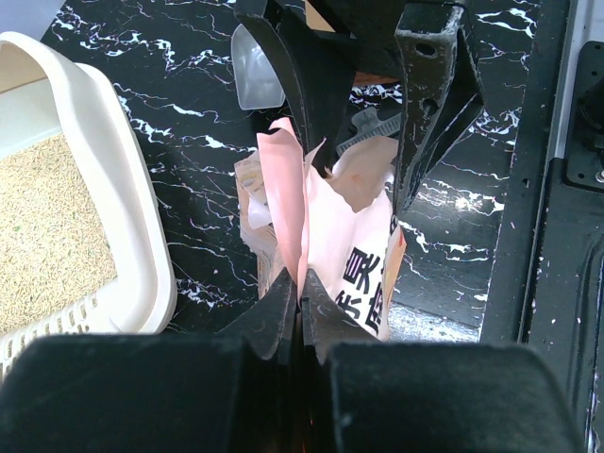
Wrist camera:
Estimate how far the surface at [77, 223] lies from the surface at [482, 133] in the physical scene. A rough figure will do.
502 millimetres.
Which sits closer to the camera, the surface at [291, 34] or the surface at [580, 321], in this frame?
The surface at [291, 34].
Checking: how far is the surface at [139, 237] from my camera right now? A rough figure will do.
339 millimetres.
Can you tell how far the surface at [482, 133] is from the camera? A rough figure will do.
439 millimetres.
Depth to the surface at [77, 223], please. A rough figure will do.
445 millimetres.
Where along the depth axis is the surface at [92, 91], counting from the camera? A rough figure will do.
396 millimetres.
In this picture, how far from the camera is the surface at [522, 158]? A rough figure will do.
436 millimetres.
